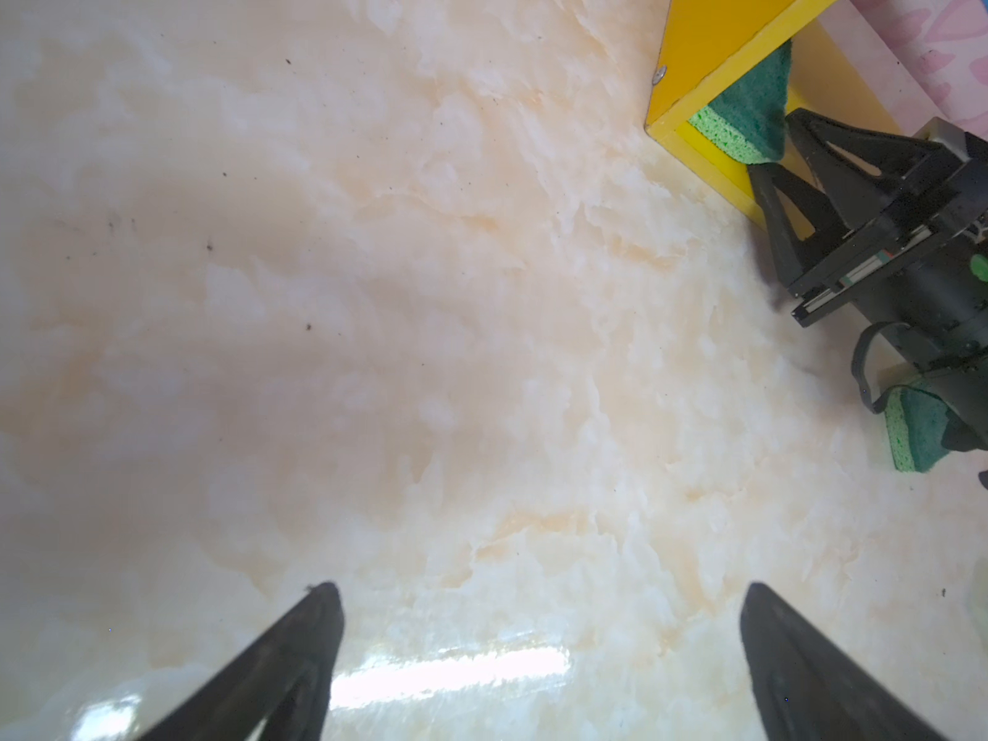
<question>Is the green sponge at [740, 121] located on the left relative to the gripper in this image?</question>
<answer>No</answer>
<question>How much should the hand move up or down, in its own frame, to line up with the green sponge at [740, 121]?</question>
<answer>Up 0.101 metres</answer>
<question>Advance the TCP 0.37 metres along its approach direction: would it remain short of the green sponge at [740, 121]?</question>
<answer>No</answer>
